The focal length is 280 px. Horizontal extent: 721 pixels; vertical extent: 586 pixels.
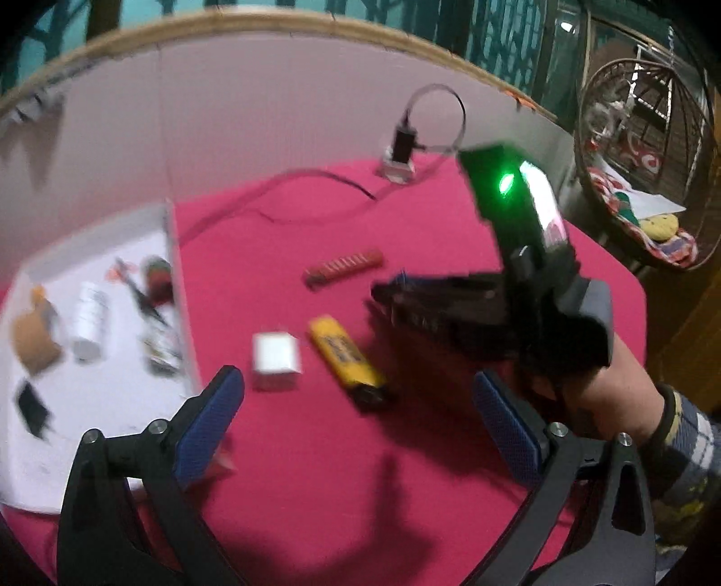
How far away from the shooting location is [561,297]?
3.89 inches

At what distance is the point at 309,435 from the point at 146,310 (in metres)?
0.172

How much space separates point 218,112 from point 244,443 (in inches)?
15.77

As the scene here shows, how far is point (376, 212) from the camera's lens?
0.365 meters

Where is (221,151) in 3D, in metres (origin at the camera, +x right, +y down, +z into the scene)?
(-0.200, -0.213, 0.338)

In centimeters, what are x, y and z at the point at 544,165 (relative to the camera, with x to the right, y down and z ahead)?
(114.2, -79.3, 127.8)

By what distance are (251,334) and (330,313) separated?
68 mm

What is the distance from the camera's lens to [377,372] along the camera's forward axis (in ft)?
0.620

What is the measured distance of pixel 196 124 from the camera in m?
0.285

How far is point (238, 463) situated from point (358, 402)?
0.292ft

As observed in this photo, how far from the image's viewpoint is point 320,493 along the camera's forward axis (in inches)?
5.19

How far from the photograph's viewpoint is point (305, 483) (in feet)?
0.444

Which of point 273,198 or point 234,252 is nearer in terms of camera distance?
point 234,252

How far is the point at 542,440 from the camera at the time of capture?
2.40 inches

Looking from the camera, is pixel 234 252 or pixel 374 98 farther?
pixel 374 98

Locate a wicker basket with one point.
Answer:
(645,149)

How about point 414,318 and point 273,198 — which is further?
point 273,198

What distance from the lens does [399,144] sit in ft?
1.367
